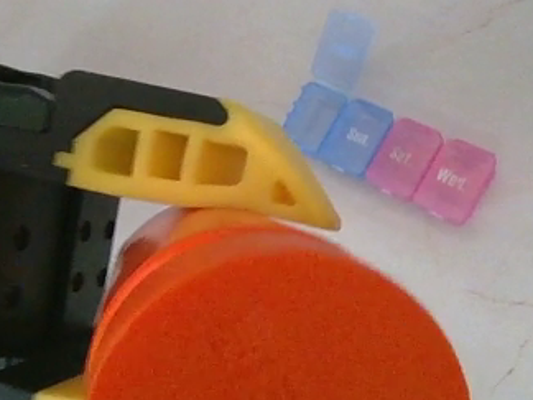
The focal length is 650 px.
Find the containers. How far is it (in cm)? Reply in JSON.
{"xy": [393, 153], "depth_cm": 34.4}
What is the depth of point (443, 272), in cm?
34.5
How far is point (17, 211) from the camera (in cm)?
16.9
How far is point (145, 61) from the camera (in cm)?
44.7
